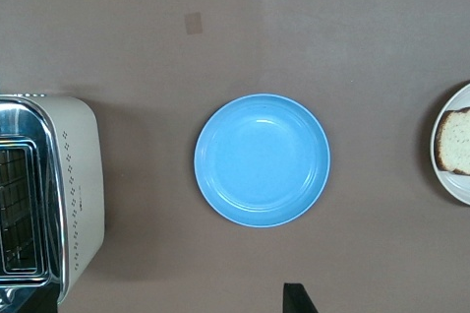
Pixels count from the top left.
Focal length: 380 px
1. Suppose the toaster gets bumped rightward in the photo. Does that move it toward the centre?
yes
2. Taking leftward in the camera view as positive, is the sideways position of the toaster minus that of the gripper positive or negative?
positive
